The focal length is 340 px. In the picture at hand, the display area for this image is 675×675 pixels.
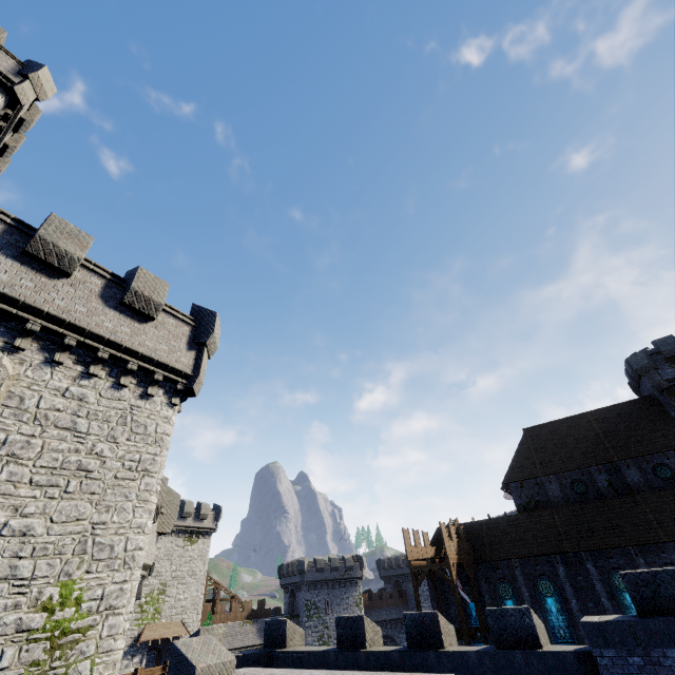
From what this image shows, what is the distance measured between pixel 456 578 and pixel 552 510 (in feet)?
36.8

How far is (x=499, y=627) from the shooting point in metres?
10.5

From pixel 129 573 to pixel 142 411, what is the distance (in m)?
4.86

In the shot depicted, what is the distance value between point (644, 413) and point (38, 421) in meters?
42.3

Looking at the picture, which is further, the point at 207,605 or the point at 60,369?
the point at 207,605

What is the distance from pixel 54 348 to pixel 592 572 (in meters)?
34.7

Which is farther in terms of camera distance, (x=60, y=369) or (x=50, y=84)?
(x=50, y=84)

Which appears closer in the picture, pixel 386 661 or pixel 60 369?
pixel 60 369

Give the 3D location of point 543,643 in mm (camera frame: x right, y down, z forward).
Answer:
(6105, 9071, 9992)

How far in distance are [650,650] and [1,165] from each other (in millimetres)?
39618

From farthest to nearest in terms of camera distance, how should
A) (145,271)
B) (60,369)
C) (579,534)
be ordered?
(579,534), (145,271), (60,369)

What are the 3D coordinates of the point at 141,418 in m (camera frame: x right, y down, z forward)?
(-6.94, 2.86, 11.98)

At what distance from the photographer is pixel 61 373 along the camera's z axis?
10484 millimetres

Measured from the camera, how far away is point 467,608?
27.9 m

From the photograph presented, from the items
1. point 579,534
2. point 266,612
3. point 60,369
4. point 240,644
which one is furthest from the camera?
point 266,612

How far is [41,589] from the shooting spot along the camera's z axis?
8.30m

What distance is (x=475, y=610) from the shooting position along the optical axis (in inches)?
1084

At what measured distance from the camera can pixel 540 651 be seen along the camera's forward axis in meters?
9.59

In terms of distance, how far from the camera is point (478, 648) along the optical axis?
10766 millimetres

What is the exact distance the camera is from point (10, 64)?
1873cm

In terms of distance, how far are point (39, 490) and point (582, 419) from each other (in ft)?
135

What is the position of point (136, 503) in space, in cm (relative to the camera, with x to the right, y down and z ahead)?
(-640, 529, 1076)

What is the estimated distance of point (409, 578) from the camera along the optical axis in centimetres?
5875
